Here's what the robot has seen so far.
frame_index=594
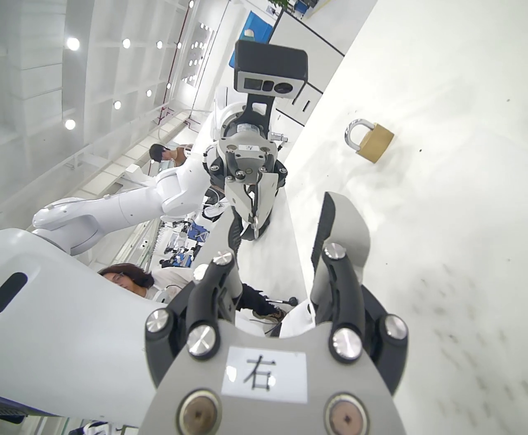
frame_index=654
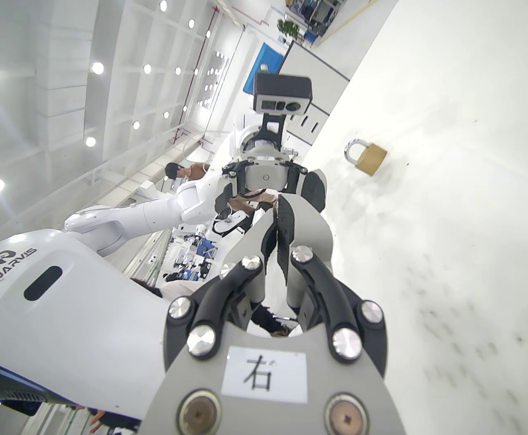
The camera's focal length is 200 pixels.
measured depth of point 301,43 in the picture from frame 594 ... 1.756 m
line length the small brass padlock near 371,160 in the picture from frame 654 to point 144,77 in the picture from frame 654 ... 5.331 m
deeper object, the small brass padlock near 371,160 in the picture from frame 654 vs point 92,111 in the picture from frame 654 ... Point 92,111 in the picture from frame 654
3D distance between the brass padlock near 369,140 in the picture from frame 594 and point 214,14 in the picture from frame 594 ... 6.803 m
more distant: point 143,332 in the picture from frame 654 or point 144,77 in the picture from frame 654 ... Point 144,77 in the picture from frame 654
